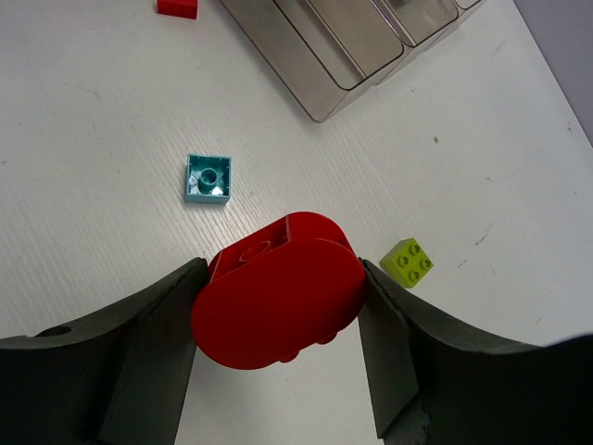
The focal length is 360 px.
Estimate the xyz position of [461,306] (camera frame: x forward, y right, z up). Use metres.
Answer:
(0.346, 0.158, -0.075)

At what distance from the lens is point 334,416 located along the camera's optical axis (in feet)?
0.950

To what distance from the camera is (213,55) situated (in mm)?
310

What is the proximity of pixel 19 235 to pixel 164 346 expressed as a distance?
20.9cm

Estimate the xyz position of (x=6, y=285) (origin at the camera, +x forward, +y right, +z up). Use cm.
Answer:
(23.7, -19.1, -3.8)

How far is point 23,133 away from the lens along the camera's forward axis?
0.254 meters

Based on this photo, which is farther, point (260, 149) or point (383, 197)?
point (383, 197)

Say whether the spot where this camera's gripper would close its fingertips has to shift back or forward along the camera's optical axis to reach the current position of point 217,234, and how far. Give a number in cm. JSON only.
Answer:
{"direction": "forward", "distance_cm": 13.6}

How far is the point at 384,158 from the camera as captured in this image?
34.7cm

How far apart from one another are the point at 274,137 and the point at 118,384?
0.265 meters

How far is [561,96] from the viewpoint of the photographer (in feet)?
1.454

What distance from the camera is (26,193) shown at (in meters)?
0.249

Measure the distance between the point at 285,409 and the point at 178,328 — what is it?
7.86 inches

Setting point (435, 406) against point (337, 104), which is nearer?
point (435, 406)

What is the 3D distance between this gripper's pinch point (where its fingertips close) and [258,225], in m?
0.151

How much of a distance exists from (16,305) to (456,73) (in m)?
0.452

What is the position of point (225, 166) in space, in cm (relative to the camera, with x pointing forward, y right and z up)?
(28.1, -5.5, 4.8)

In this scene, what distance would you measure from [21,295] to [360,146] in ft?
0.951

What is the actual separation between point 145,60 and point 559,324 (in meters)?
0.475

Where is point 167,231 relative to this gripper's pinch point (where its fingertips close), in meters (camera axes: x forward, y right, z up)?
(0.124, -0.092, 0.014)

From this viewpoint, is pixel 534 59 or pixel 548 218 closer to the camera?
pixel 548 218

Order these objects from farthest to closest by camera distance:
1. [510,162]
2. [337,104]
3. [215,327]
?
1. [510,162]
2. [337,104]
3. [215,327]

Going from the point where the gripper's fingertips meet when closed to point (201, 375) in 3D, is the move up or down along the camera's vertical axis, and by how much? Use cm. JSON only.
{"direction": "down", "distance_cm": 9.2}

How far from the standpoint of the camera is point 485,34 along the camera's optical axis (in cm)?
42.1

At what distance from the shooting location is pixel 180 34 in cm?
30.3

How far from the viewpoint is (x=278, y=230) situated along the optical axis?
0.141 metres

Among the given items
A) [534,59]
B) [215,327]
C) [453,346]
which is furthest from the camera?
[534,59]
